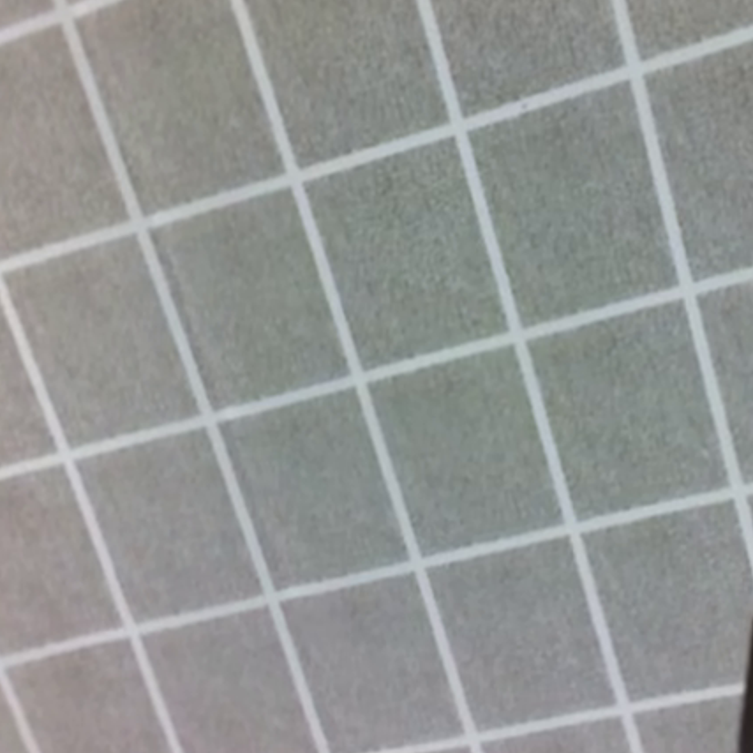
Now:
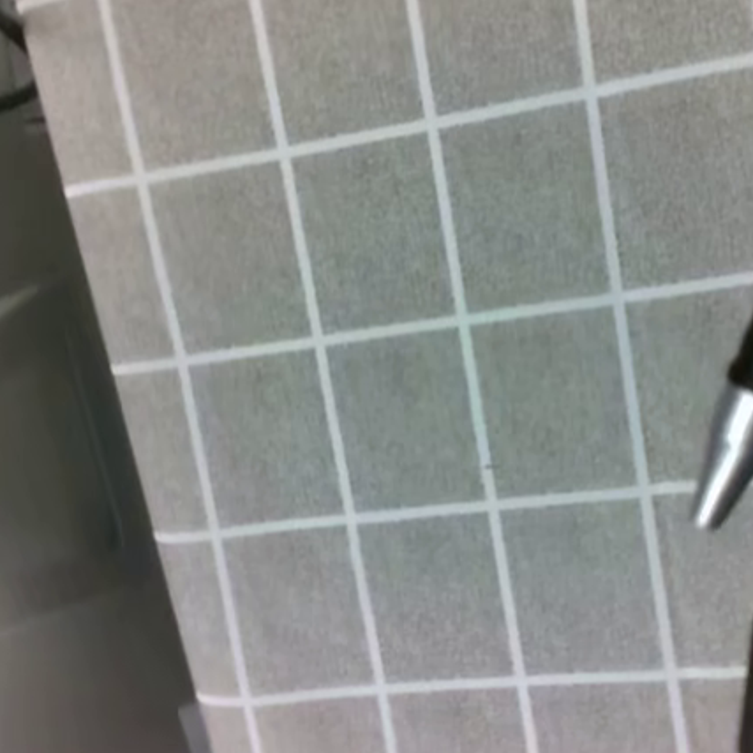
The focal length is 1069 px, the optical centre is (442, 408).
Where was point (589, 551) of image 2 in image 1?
[102, 301]
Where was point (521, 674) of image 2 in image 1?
[65, 449]
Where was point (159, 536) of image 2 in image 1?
out of view
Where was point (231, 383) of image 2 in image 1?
out of view
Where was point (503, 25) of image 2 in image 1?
out of view
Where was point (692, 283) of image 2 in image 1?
out of view
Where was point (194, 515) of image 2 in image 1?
out of view
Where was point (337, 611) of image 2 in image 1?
out of view
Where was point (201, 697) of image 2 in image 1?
out of view
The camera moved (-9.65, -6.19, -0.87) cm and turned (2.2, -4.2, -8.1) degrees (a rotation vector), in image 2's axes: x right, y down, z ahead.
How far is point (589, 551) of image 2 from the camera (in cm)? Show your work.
In image 1: (102, 301)
Lens distortion: small
With the camera's turn undone = (102, 301) rotated by (-2.2, 4.2, 8.1) degrees = (202, 304)
Disparity in x = 202 − 589 = -387 px
Pixels from centre = 202 − 442 = -240 px
Depth = (focal length × move right − pixels from centre × move ahead) ÷ disparity = (1069 × (-9.65) − (-240) × (-0.87)) ÷ (-387) = (-10315.85 − 208.8) ÷ (-387) = -10524.65 ÷ (-387) = 27.2 cm
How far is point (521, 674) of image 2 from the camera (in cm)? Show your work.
In image 1: (65, 449)
Lens distortion: small
With the camera's turn undone = (65, 449) rotated by (-2.2, 4.2, 8.1) degrees = (146, 442)
Disparity in x = 146 − 521 = -375 px
Pixels from centre = 146 − 442 = -296 px
Depth = (focal length × move right − pixels from centre × move ahead) ÷ disparity = (1069 × (-9.65) − (-296) × (-0.87)) ÷ (-375) = (-10315.85 − 257.52) ÷ (-375) = -10573.37 ÷ (-375) = 28.2 cm
